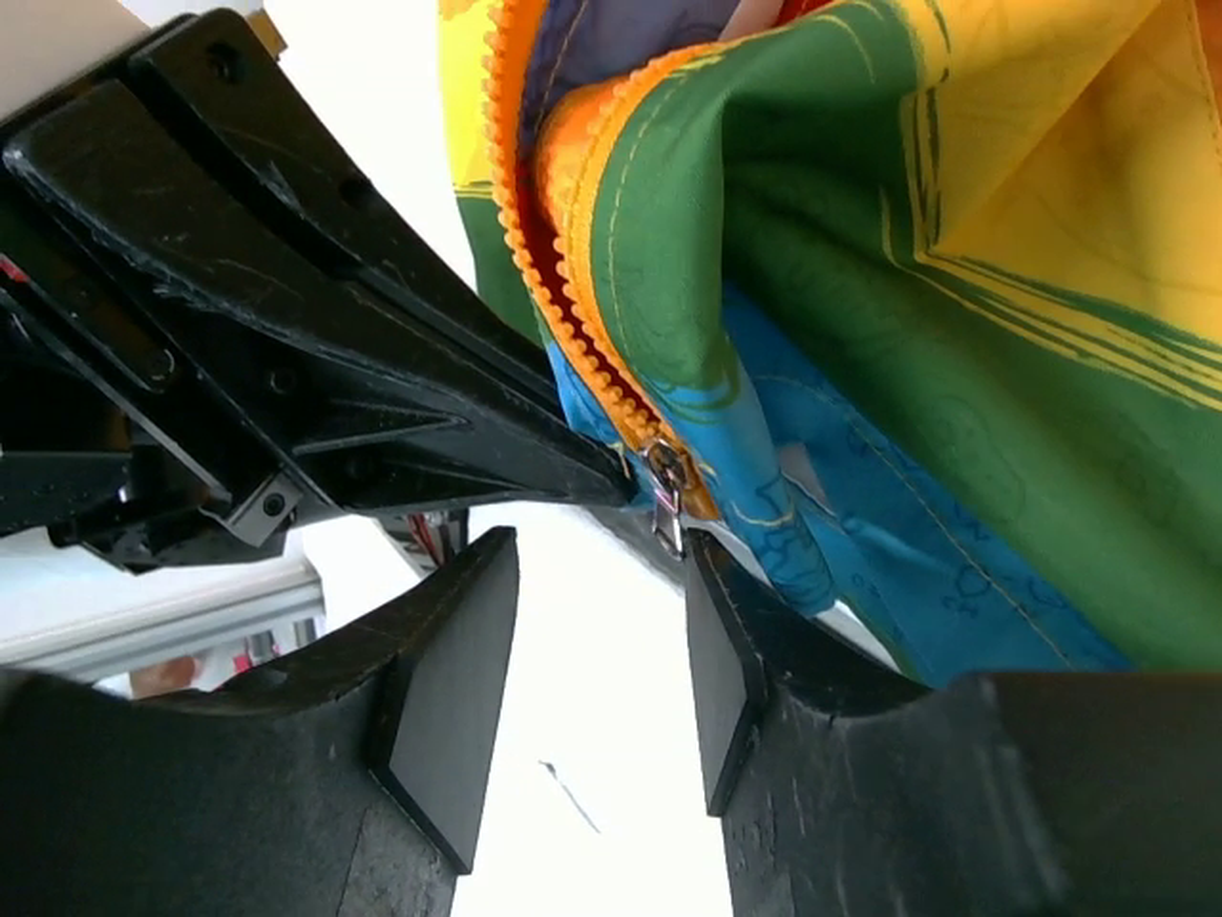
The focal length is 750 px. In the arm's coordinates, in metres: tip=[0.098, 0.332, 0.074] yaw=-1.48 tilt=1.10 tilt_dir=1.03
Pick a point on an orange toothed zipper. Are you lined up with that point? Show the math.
Orange toothed zipper: at (554, 266)
Going straight down, the gripper lands at: (812, 493)
Offset right in the picture ≈ -0.001 m
Offset up in the picture ≈ 0.055 m
Picture right, in the arm's axes = (cos(yaw), sin(yaw)) = (cos(-1.48), sin(-1.48)) = (0.091, -0.996)
Picture up, in the arm's axes = (-sin(yaw), cos(yaw)) = (0.996, 0.091)
Move = offset right × picture right + offset up × picture up = -0.001 × (0.091, -0.996) + 0.055 × (0.996, 0.091) = (0.055, 0.006) m
Goal = tip + move = (0.098, 0.332) + (0.055, 0.006) = (0.153, 0.338) m
Length of the move = √(0.055² + 0.006²) = 0.055 m
Lined up (within 0.02 m)? 0.055 ≥ 0.02, so no
